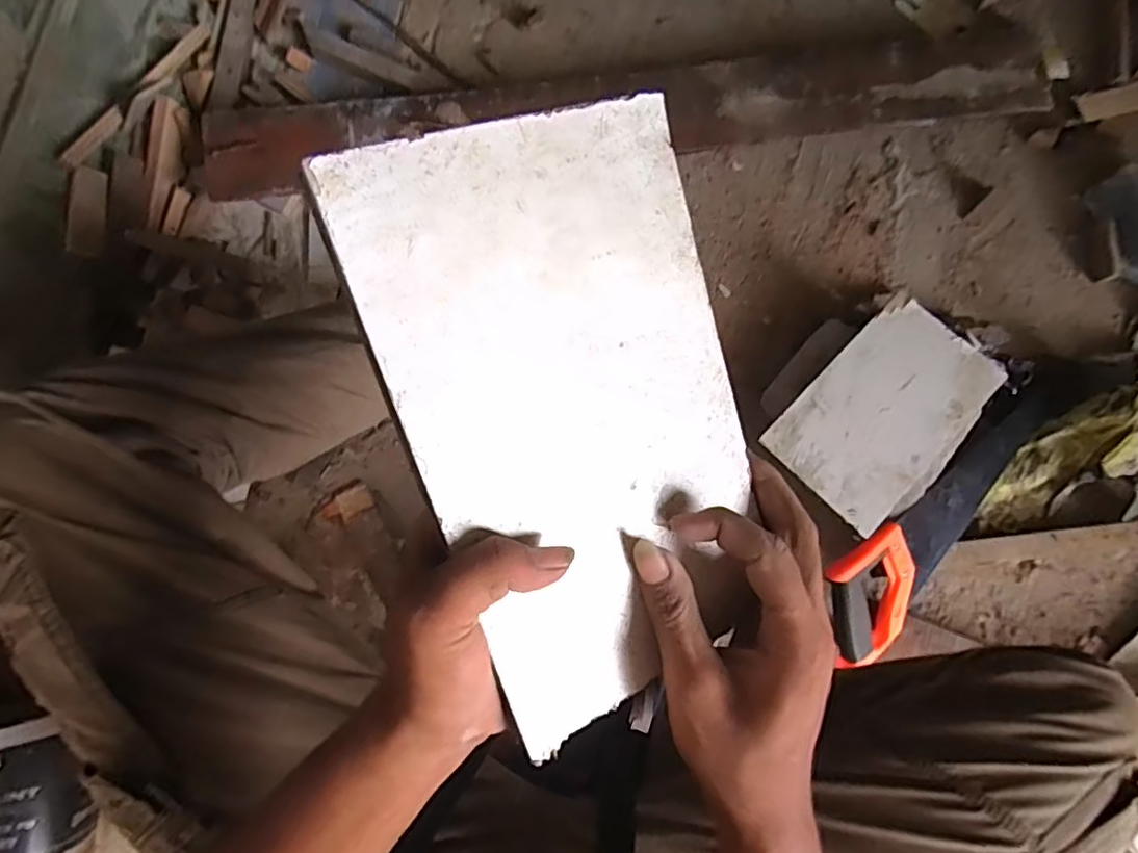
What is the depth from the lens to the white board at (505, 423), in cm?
26.4
